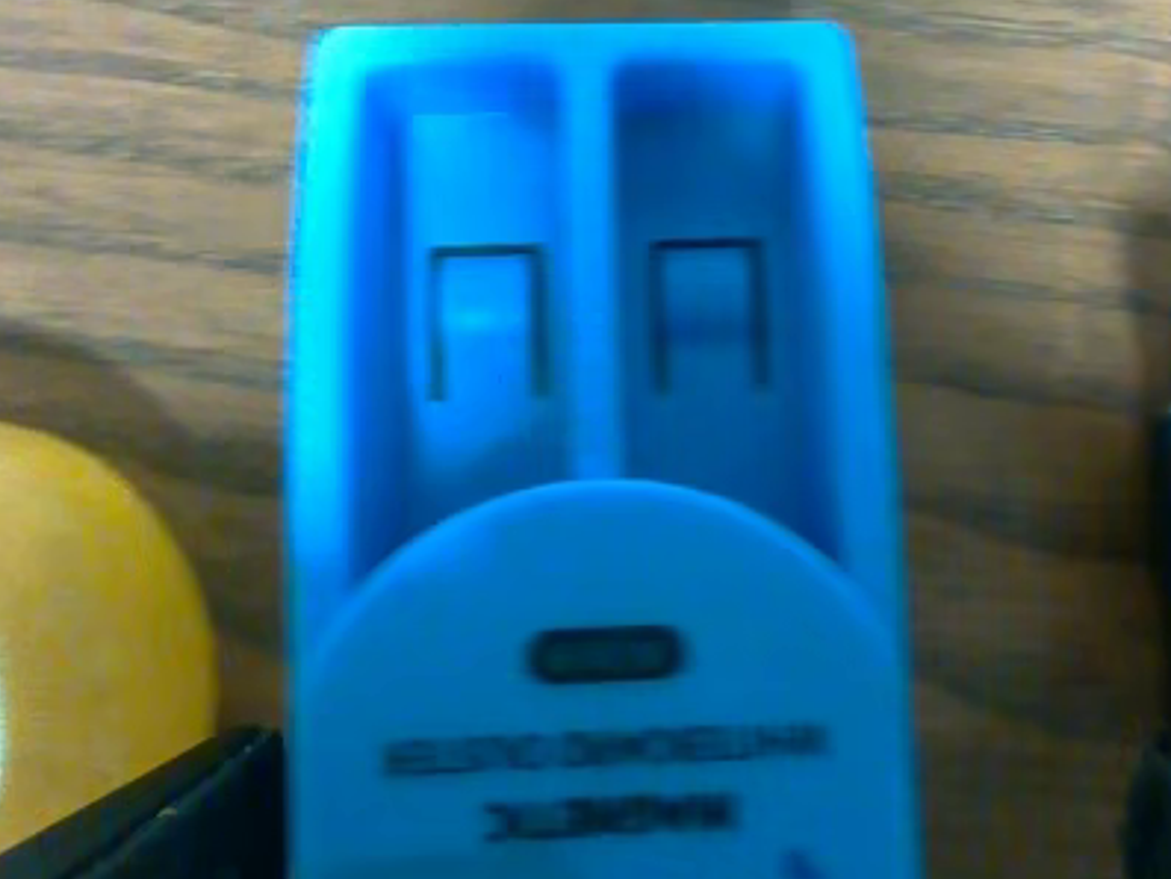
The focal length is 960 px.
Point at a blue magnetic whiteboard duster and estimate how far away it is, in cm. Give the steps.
Position in the image: (600, 718)
Opposite edges: (290, 498), (898, 498)
Size in pixels = 898 − 290 = 608 px
True size ≈ 5.2 cm
Depth = focal length × true size / size in pixels = 960 × 5.2 / 608 = 8.2 cm
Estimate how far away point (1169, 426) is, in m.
0.107
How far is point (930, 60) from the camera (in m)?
0.114
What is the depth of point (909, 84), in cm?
11.3
